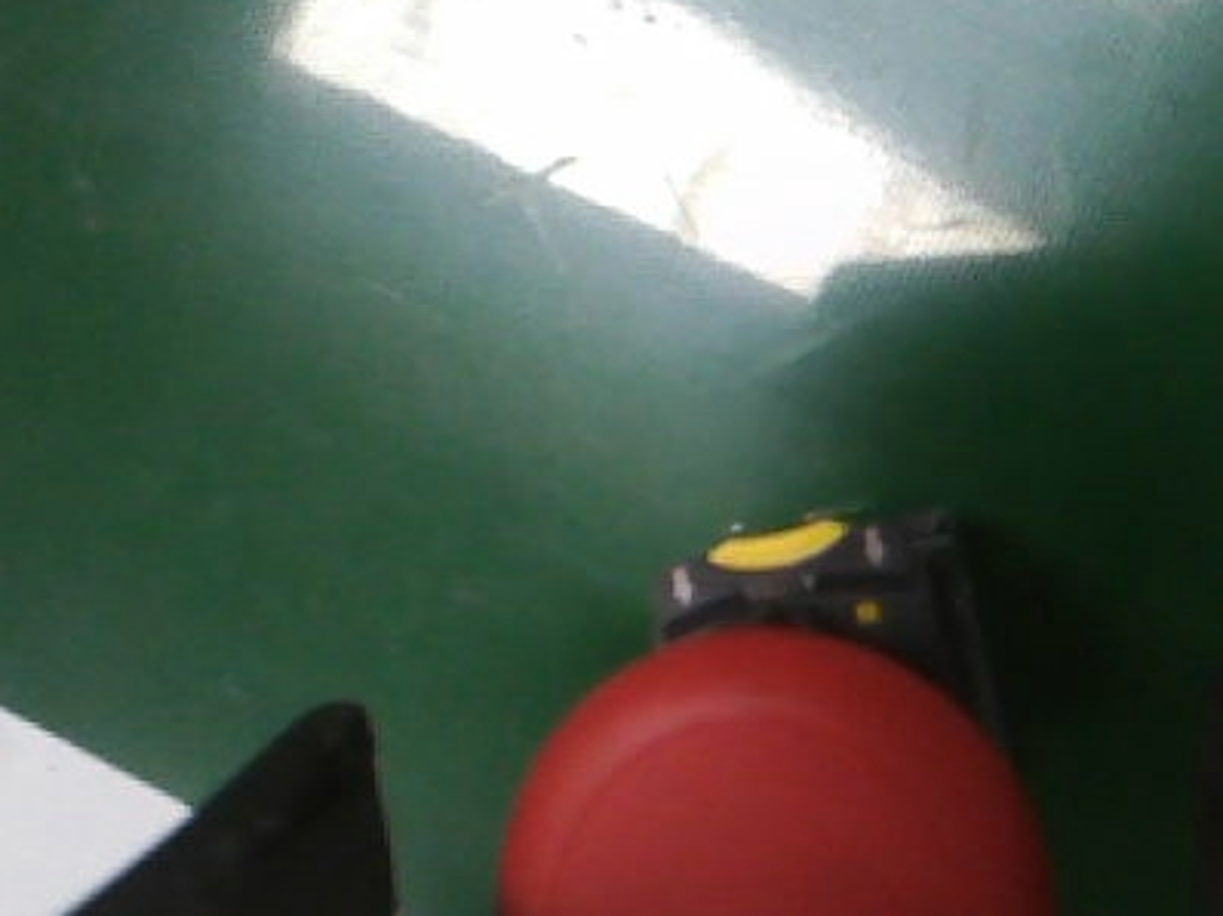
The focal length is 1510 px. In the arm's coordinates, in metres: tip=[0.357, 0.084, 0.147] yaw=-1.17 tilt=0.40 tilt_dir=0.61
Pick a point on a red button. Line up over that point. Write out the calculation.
Red button: pixel (775, 896)
Going straight down, the gripper lands at: (813, 806)
Error right in the picture ≈ -0.002 m
Error up in the picture ≈ -0.003 m
Picture right, in the arm's axes = (cos(yaw), sin(yaw)) = (cos(-1.17), sin(-1.17)) = (0.390, -0.921)
Picture up, in the arm's axes = (-sin(yaw), cos(yaw)) = (0.921, 0.390)
Move = error right × picture right + error up × picture up = -0.002 × (0.390, -0.921) + (-0.003) × (0.921, 0.390) = (-0.004, 0.001) m
New position = tip + move = (0.357, 0.084) + (-0.004, 0.001) = (0.353, 0.085) m
Distance to move = √((-0.004)² + 0.001²) = 0.004 m
Lined up to begin with (within 0.02 m)? 0.004 < 0.02, so yes
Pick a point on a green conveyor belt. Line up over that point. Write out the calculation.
Green conveyor belt: pixel (265, 302)
Going straight down, the gripper lands at: (813, 806)
Error right in the picture ≈ -0.071 m
Error up in the picture ≈ 0.047 m
Picture right, in the arm's axes = (cos(yaw), sin(yaw)) = (cos(-1.17), sin(-1.17)) = (0.390, -0.921)
Picture up, in the arm's axes = (-sin(yaw), cos(yaw)) = (0.921, 0.390)
Move = error right × picture right + error up × picture up = -0.071 × (0.390, -0.921) + 0.047 × (0.921, 0.390) = (0.016, 0.084) m
New position = tip + move = (0.357, 0.084) + (0.016, 0.084) = (0.373, 0.168) m
Distance to move = √(0.016² + 0.084²) = 0.086 m
Lined up to begin with (within 0.02 m)? 0.086 ≥ 0.02, so no
